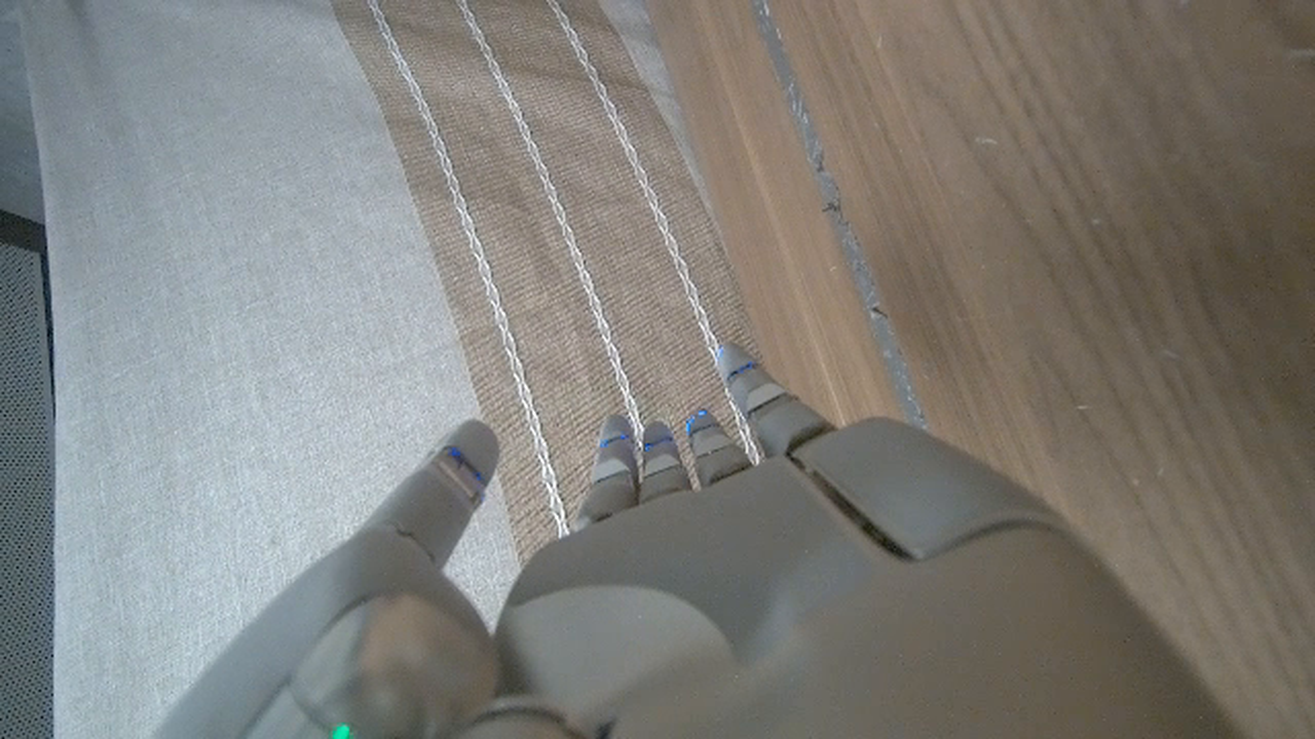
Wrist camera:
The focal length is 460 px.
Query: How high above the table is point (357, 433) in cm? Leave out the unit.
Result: 44.9
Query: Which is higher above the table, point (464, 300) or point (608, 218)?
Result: point (464, 300)
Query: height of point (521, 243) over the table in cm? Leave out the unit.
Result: 22.4
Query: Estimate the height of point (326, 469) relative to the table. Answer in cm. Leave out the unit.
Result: 48.9
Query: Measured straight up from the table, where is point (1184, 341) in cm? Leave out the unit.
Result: 0.0
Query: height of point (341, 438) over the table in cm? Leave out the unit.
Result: 46.8
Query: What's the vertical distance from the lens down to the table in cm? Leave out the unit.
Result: 12.2
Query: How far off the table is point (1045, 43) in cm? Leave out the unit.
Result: 0.0
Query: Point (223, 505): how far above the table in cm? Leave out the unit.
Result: 60.8
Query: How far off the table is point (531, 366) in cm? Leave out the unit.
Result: 24.4
